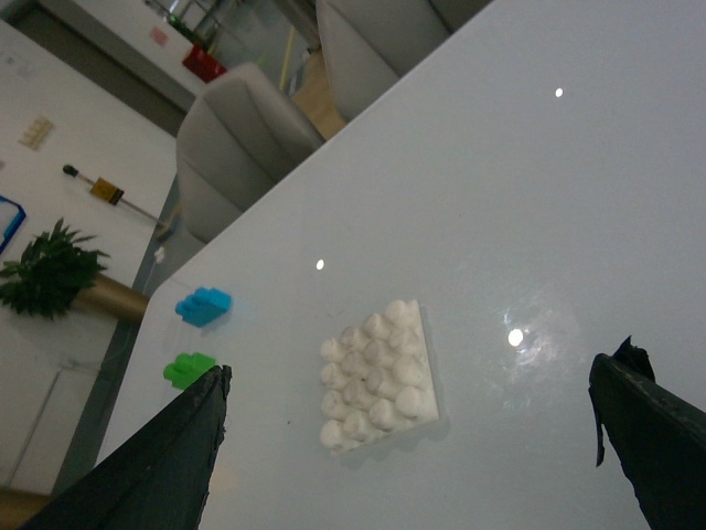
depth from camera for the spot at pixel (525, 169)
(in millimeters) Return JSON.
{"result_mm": 453}
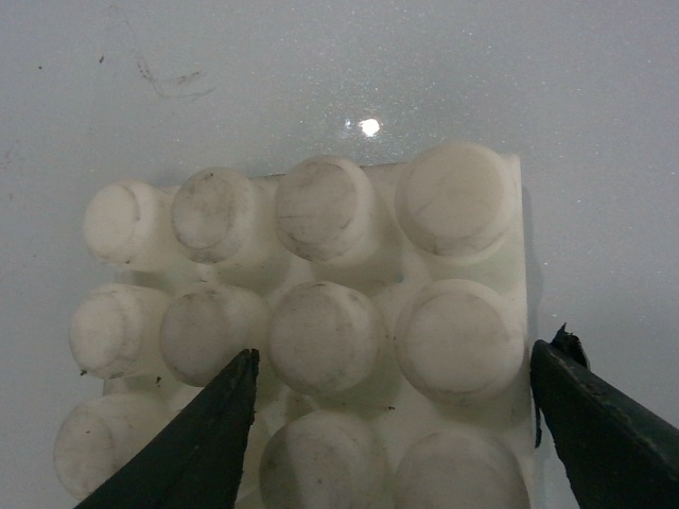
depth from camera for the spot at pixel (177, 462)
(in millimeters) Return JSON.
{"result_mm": 65}
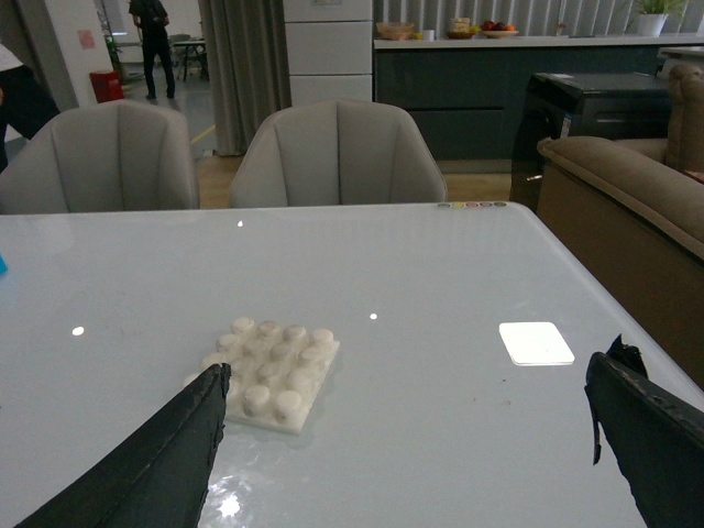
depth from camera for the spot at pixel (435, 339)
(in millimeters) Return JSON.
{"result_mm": 521}
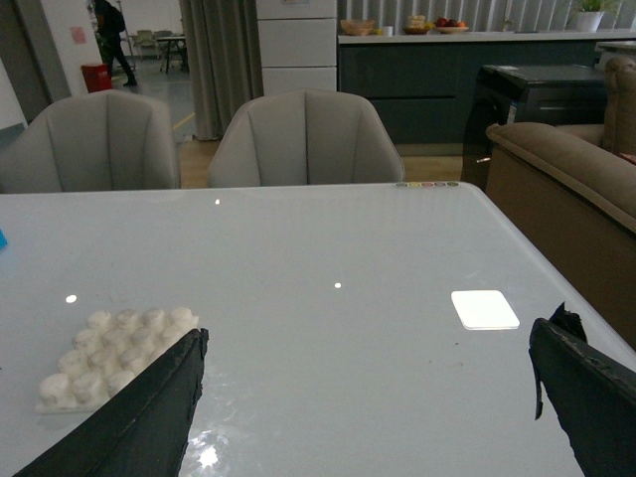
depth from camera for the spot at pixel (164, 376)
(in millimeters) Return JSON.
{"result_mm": 80}
